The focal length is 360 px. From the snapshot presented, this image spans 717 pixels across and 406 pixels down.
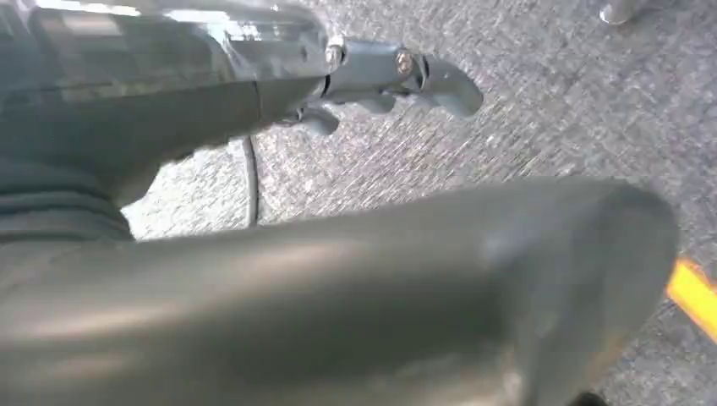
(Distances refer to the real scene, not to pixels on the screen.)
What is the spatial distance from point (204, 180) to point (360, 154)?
0.791 ft

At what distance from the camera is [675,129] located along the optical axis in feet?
1.264

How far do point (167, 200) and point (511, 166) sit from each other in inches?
19.22

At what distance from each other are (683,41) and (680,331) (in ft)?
1.022

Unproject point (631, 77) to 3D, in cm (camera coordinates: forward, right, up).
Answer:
(40.2, 29.9, 14.3)

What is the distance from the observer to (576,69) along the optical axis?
419 millimetres

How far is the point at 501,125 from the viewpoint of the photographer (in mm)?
435

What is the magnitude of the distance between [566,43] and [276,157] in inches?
15.43

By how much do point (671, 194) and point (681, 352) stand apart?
16.0cm

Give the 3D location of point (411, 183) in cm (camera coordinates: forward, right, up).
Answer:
(45.7, 5.8, 2.7)

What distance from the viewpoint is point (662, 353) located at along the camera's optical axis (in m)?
0.365

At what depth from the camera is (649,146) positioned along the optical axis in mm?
390

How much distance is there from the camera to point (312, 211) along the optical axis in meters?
0.486

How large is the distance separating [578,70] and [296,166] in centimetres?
36.7

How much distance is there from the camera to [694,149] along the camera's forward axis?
379 millimetres

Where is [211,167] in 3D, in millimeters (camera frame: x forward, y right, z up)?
(533, -226, 55)

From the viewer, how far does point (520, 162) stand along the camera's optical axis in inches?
16.72

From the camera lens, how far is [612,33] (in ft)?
1.353
